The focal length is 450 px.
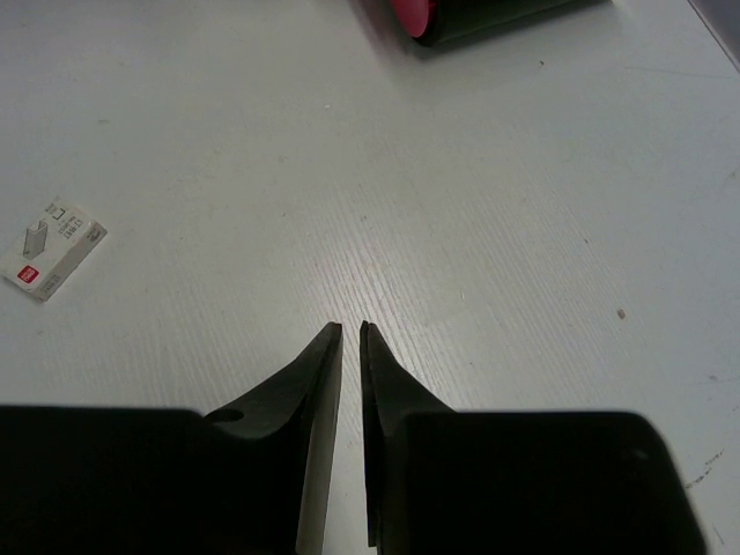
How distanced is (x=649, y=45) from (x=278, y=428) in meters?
0.46

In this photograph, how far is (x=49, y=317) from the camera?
0.868 feet

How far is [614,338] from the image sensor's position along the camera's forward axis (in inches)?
11.87

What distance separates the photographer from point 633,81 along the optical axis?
36.7 centimetres

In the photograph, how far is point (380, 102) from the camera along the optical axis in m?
0.33

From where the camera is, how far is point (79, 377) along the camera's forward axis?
0.26m

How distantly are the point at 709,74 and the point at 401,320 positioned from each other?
1.135 ft

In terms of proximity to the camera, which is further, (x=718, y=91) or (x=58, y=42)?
(x=718, y=91)

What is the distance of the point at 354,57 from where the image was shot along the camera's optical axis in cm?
34.1

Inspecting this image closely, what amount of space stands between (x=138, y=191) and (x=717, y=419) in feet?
1.34

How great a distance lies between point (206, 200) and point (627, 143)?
1.037 ft

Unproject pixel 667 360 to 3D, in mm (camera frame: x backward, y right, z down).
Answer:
(-301, 200, 51)

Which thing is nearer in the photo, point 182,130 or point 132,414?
point 132,414

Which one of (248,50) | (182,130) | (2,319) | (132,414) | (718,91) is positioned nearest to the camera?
(132,414)

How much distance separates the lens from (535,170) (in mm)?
332

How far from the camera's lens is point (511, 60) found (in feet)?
1.18

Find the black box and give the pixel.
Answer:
[486, 16]

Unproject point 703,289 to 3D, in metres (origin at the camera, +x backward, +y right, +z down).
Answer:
(-0.320, 0.238, 0.004)
